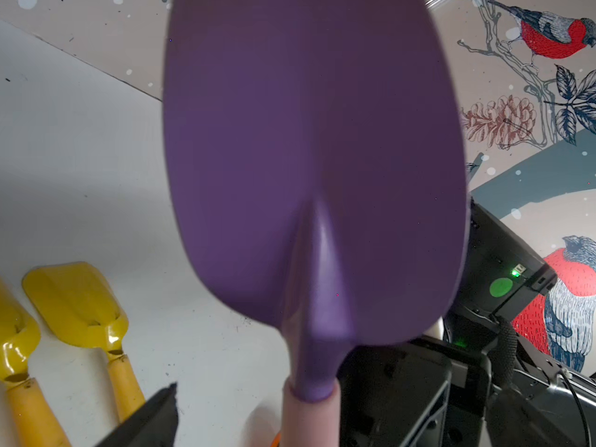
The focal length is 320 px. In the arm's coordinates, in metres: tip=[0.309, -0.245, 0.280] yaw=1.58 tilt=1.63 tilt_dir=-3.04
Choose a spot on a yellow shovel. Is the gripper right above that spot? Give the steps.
Yellow shovel: pixel (69, 292)
Spot straight below the gripper: below the picture
Gap right in the picture: about -0.060 m
Gap up in the picture: about 0.178 m
Picture right, in the arm's axes = (cos(yaw), sin(yaw)) = (cos(1.58), sin(1.58)) = (-0.009, 1.000)
Picture up, in the arm's axes = (-sin(yaw), cos(yaw)) = (-1.000, -0.009)
Move = gap right * picture right + gap up * picture up = -0.060 * (-0.009, 1.000) + 0.178 * (-1.000, -0.009) = (-0.177, -0.062) m
New position = tip + move = (0.309, -0.245) + (-0.177, -0.062) = (0.132, -0.307) m
Length of the move = sqrt((-0.177)^2 + (-0.062)^2) = 0.188 m
Lined up (within 0.02 m)? 0.188 >= 0.02, so no
